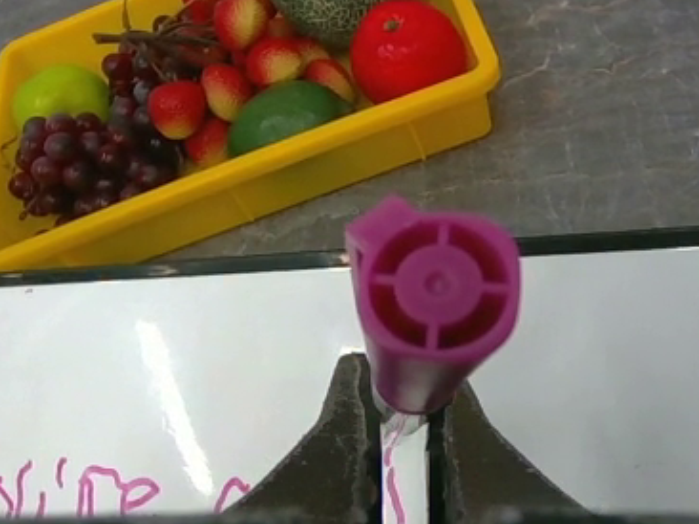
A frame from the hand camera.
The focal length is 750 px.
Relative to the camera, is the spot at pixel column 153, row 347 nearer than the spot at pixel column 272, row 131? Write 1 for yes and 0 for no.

1

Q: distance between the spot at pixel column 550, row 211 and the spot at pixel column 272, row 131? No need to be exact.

The real-world distance between the spot at pixel column 550, row 211 and the spot at pixel column 272, row 131 is approximately 184 mm.

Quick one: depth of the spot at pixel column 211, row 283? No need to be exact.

Relative to the camera, the spot at pixel column 211, row 283 sits at a depth of 252 mm.

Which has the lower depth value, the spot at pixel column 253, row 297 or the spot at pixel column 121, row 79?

Looking at the spot at pixel column 253, row 297 and the spot at pixel column 121, row 79, what sits nearer the lens is the spot at pixel column 253, row 297.

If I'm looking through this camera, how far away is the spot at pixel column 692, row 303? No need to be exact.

The estimated depth of the spot at pixel column 692, row 303 from the camera is 195 mm.

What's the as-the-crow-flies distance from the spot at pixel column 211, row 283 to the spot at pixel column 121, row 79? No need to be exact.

The real-world distance between the spot at pixel column 211, row 283 and the spot at pixel column 121, row 79 is approximately 394 mm.

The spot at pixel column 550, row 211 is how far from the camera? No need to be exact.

From where the picture was taken, the spot at pixel column 550, row 211 is about 451 mm away.

